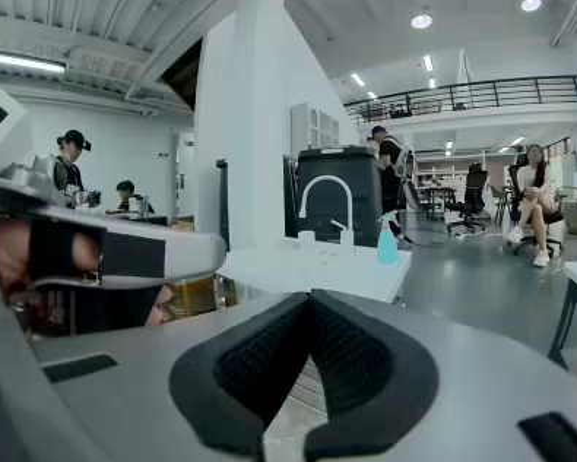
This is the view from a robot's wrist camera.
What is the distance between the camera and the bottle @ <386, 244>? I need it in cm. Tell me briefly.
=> The camera sees the bottle @ <386, 244> at a depth of 82.0 cm.
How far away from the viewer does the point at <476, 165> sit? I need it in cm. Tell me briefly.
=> The distance between the lens and the point at <476, 165> is 269.4 cm.
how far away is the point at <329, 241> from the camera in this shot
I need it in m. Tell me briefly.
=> The distance from the camera to the point at <329, 241> is 1.379 m.
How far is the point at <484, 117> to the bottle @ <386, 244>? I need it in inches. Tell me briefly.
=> The real-world distance between the point at <484, 117> and the bottle @ <386, 244> is approximately 229.1 in.
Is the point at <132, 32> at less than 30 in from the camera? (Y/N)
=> N.
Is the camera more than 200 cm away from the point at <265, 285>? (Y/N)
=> N.
